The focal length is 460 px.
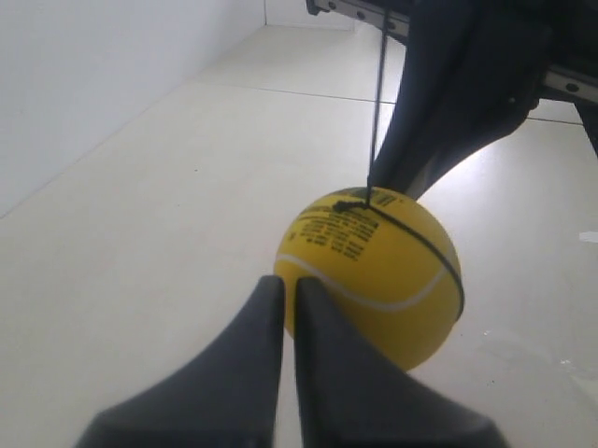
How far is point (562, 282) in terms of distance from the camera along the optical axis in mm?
448

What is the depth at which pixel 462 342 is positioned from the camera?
15.55 inches

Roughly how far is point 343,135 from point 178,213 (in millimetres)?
292

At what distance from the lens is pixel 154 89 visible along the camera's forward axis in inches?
32.97

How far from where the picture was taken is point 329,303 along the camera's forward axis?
100 millimetres

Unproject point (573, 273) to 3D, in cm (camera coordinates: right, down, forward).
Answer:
(27.1, 6.9, 45.7)

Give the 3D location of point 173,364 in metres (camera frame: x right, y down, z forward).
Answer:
(-0.103, 0.134, 0.385)

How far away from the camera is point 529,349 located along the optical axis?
15.22 inches

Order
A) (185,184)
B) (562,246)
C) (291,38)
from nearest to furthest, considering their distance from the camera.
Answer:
(562,246)
(185,184)
(291,38)

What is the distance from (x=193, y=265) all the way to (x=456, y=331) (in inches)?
10.41

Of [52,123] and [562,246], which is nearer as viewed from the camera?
[562,246]

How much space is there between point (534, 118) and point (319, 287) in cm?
75.3

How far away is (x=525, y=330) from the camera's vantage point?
40.2 centimetres

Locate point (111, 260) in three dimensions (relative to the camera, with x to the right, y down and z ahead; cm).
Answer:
(-19.8, 6.2, 49.4)

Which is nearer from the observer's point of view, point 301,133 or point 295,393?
point 295,393

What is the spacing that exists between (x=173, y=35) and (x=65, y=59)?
28.5cm

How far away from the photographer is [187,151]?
2.271ft

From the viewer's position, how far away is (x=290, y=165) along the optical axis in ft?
2.128

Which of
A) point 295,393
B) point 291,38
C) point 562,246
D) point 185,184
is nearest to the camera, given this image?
point 295,393

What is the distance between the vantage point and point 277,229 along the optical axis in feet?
1.740

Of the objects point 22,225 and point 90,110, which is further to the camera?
point 90,110

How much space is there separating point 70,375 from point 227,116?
0.512 metres

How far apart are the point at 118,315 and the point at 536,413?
1.175 feet
